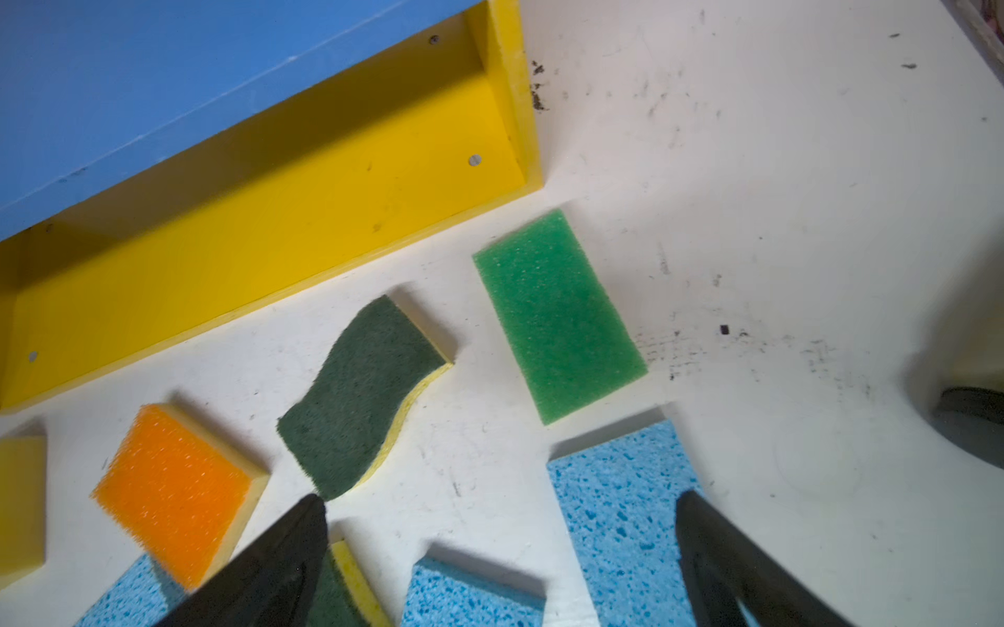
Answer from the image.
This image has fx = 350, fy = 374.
Q1. The green sponge located at (577,353) — real length, in cm?
A1. 11.2 cm

Q2. I'm curious how wide the green sponge located at (577,353) is. Use cm.
A2. 6.5 cm

Q3. Estimate the camera's range to the green sponge located at (577,353). Use cm.
A3. 21.0 cm

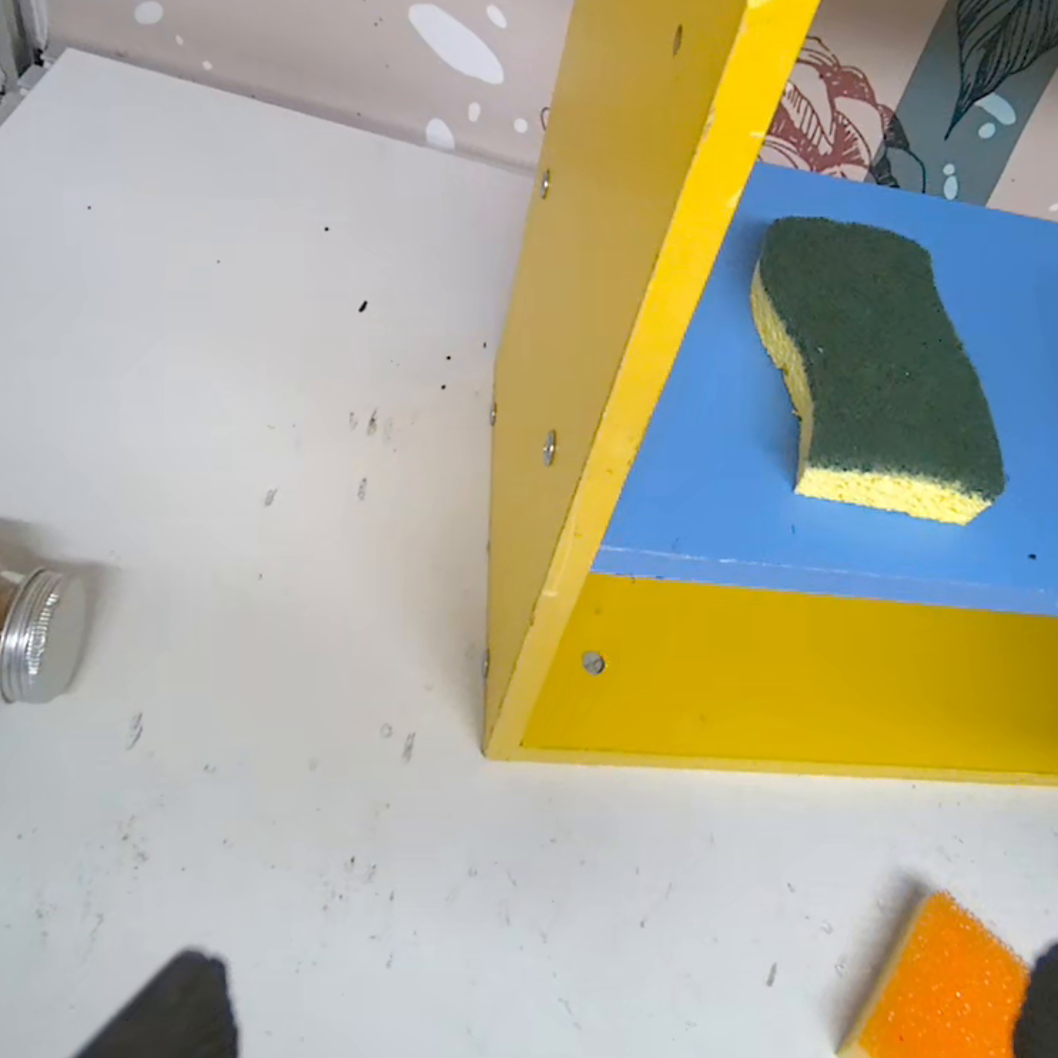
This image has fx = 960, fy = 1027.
Q4. The dark green wavy-edged sponge located at (894,445) — real length, in cm?
A4. 11.1 cm

Q5. Estimate the camera's range to the dark green wavy-edged sponge located at (894,445). Use cm.
A5. 30.4 cm

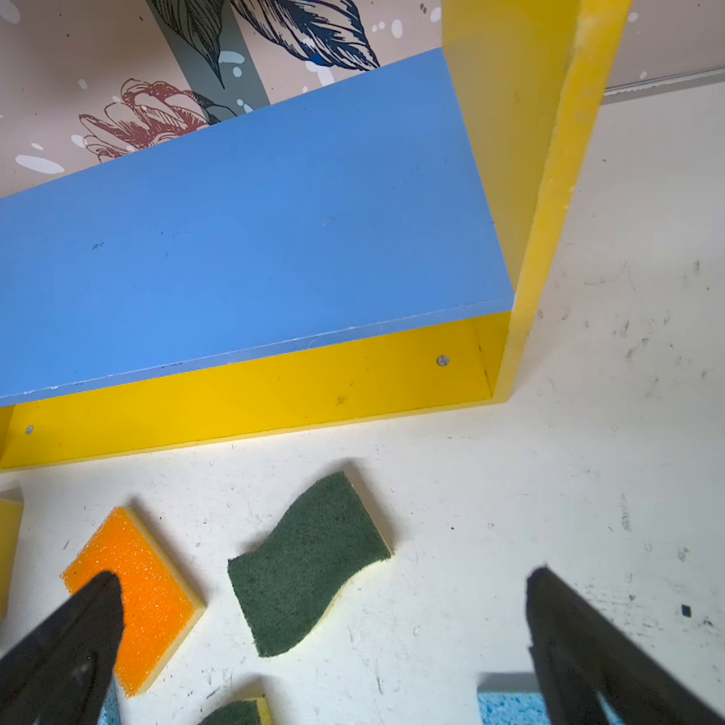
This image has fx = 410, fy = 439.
Q6. Estimate the camera's range to the yellow sponge located at (162,602). Use cm.
A6. 31.1 cm

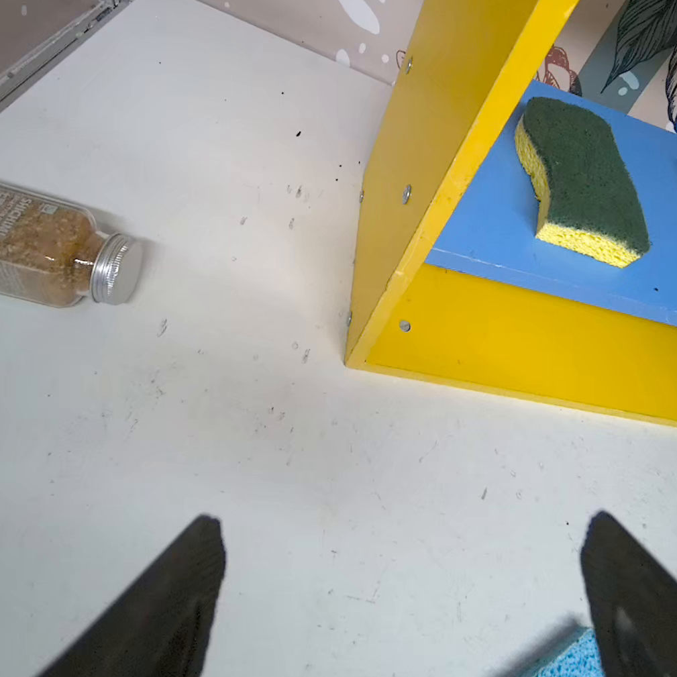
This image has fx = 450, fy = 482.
Q7. Estimate the camera's range to the green-topped sponge located at (588,215). Use cm.
A7. 26.0 cm

